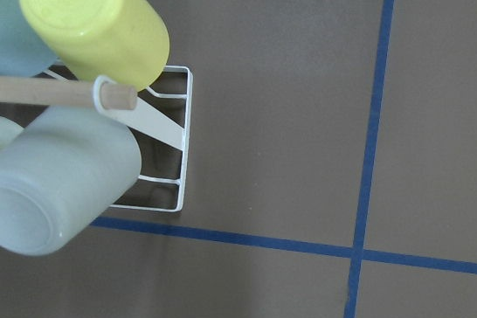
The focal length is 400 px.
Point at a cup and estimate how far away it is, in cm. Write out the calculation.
Location: (74, 159)
Endpoints: (18, 135), (93, 219)
Apparent size = √((93 - 18)² + (219 - 135)²) = 113 px
Real size ≈ 6.5 cm
Distance from the camera = focal length · real size / apparent size = 400 · 6.5 / 113 = 23.0 cm
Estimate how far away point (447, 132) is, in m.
0.373
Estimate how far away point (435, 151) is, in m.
0.373
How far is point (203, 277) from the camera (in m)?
0.371
